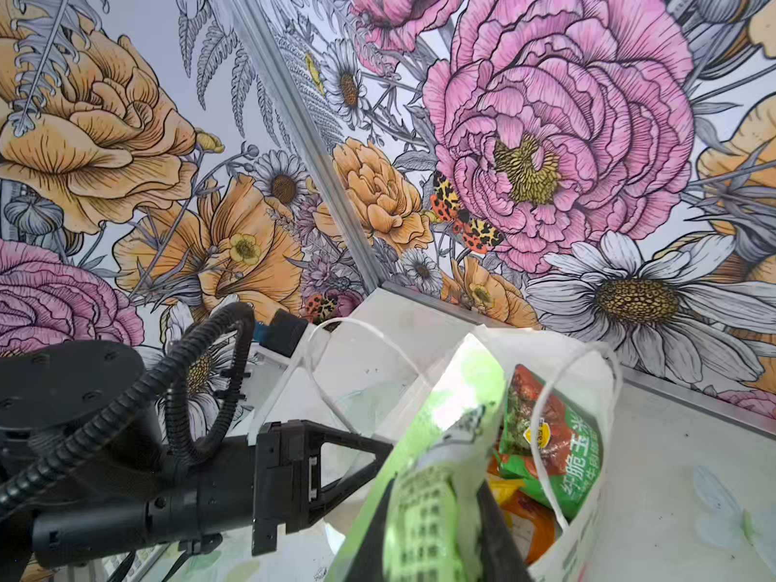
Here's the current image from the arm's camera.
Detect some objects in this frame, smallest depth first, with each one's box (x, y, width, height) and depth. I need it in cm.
- orange snack bag: [501, 490, 54, 76]; 28.2 cm
- red and green snack bag: [498, 365, 104, 155]; 29.0 cm

